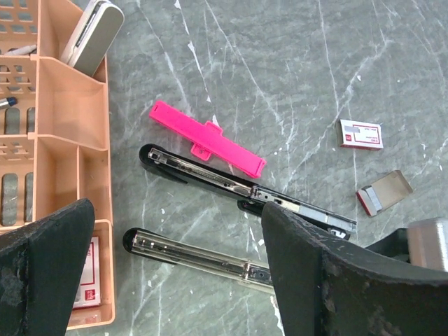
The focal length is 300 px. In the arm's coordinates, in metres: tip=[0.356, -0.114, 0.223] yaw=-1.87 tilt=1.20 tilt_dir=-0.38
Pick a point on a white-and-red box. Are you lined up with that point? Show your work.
White-and-red box: pixel (359, 134)
Going straight down, the gripper lands at: (146, 236)
Offset right in the image ≈ 0.300 m
Offset up in the image ≈ 0.154 m
Image right, in the arm's axes = (cos(yaw), sin(yaw)) = (cos(-1.87), sin(-1.87)) = (-0.295, -0.956)
Image up, in the arm's axes = (-sin(yaw), cos(yaw)) = (0.956, -0.295)
Move = offset right × image right + offset up × image up = 0.300 × (-0.295, -0.956) + 0.154 × (0.956, -0.295) = (0.059, -0.332) m
Goal = tip + move = (0.356, -0.114) + (0.059, -0.332) = (0.415, -0.446) m
Length of the move = √(0.059² + (-0.332)²) = 0.337 m
Lined up (within 0.02 m)? 0.337 ≥ 0.02, so no
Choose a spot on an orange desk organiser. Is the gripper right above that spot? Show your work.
Orange desk organiser: pixel (59, 152)
Going straight down, the gripper lands at: (146, 236)
Offset right in the image ≈ -0.095 m
Offset up in the image ≈ 0.081 m
Image right, in the arm's axes = (cos(yaw), sin(yaw)) = (cos(-1.87), sin(-1.87)) = (-0.295, -0.956)
Image up, in the arm's axes = (-sin(yaw), cos(yaw)) = (0.956, -0.295)
Move = offset right × image right + offset up × image up = -0.095 × (-0.295, -0.956) + 0.081 × (0.956, -0.295) = (0.105, 0.067) m
Goal = tip + move = (0.356, -0.114) + (0.105, 0.067) = (0.461, -0.047) m
Length of the move = √(0.105² + 0.067²) = 0.125 m
Lined up (within 0.02 m)? 0.125 ≥ 0.02, so no
